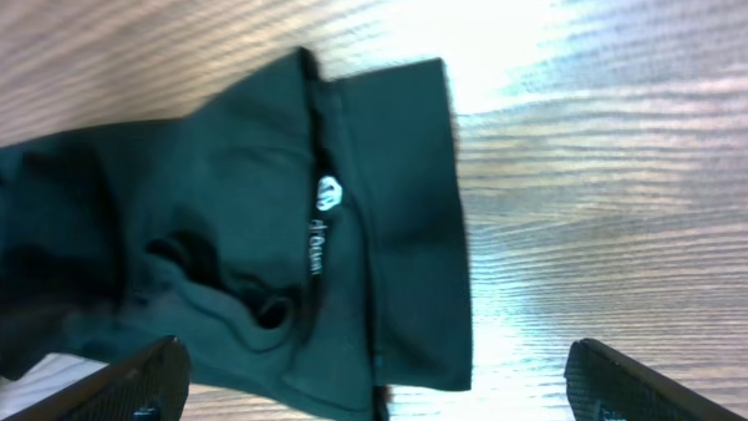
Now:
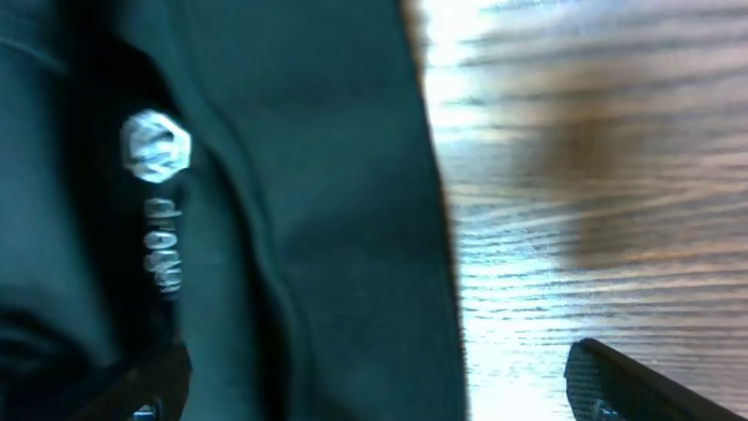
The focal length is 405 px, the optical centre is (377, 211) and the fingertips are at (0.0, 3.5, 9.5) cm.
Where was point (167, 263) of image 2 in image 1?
[315, 253]
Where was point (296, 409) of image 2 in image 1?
[379, 337]
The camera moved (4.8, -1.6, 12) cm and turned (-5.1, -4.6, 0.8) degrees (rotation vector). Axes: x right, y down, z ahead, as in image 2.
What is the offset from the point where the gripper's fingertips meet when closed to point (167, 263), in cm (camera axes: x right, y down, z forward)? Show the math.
Same point in image 1: (315, 253)
Lens distortion: small
Corrected for the turn = (315, 253) rotated by (5.1, 4.6, -0.8) degrees = (349, 217)
Shift in x = 349 - 167 = 182 px
Pixels from centre = 349 - 377 = -28 px
Depth = (focal length * move right - pixels from centre * move ahead) / shift = (405 * 4.8 - (-28) * 12) / 182 = (1944 - (-336)) / 182 = 2280 / 182 = 12.5 cm
Right of the camera = (x - centre x) * depth / focal length = (167 - 377) * 12.5 / 405 = -6.5 cm
Down from the camera = (y - centre y) * depth / focal length = (263 - 211) * 12.5 / 405 = 1.6 cm
Offset = (right, down, depth) - fingertips = (-6.5, 1.6, 12.5) - (0.0, 3.5, 9.5) = (-6.5, -1.9, 3.0) cm
Would the fingertips close on that exact spot? no
